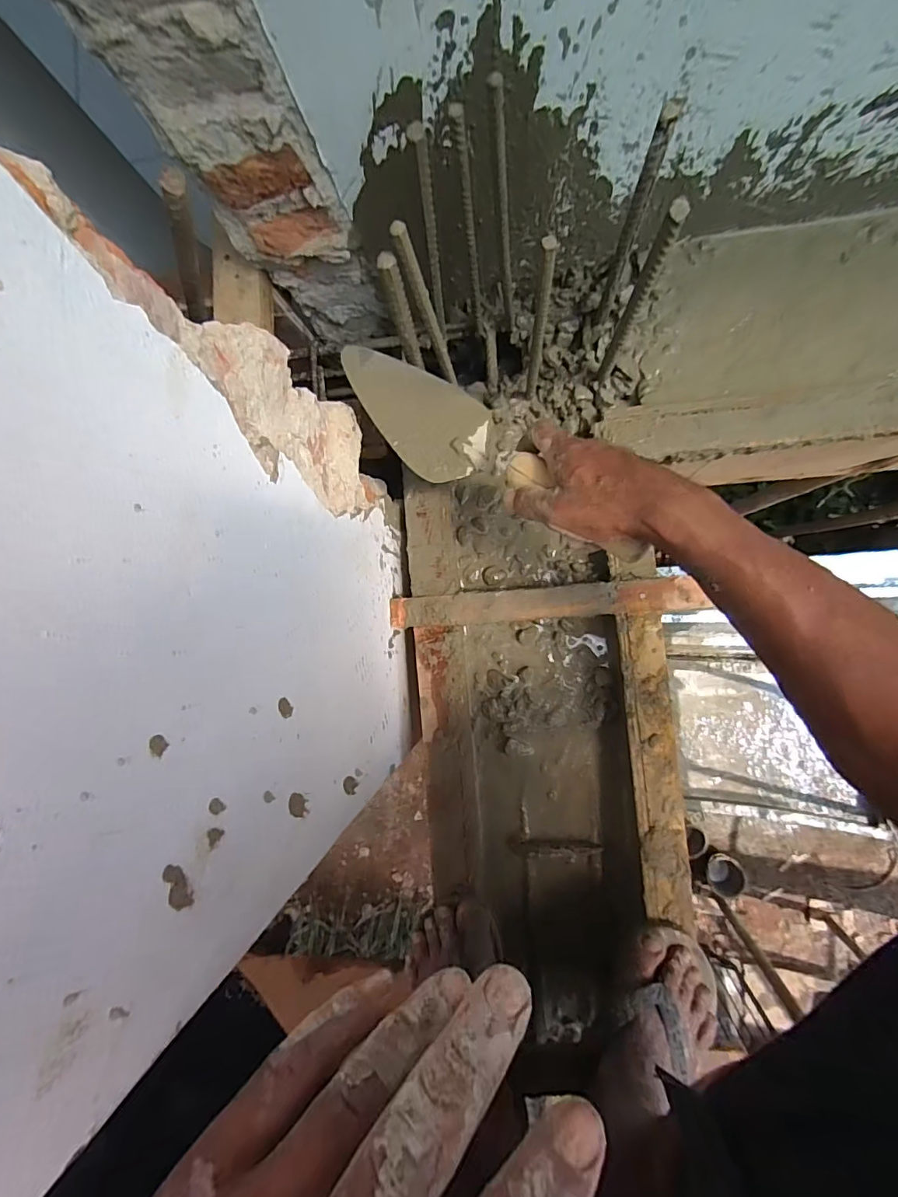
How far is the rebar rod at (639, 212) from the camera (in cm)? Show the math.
Edge pixels: (676, 98), (595, 325)
Actual size ≈ 20.9 cm
Apparent size = √((676 − 595)² + (325 − 98)²) = 241 px
Focal length ≈ 510 px
Distance from the camera = focal length × actual size ÷ apparent size = 510 × 20.9 ÷ 241 = 44.2 cm
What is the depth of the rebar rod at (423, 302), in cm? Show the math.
Edge pixels: (394, 220), (452, 383)
Actual size ≈ 14.7 cm
Apparent size = √((452 − 394)² + (383 − 220)²) = 173 px
Distance from the camera = focal length × actual size ÷ apparent size = 510 × 14.7 ÷ 173 = 43.3 cm
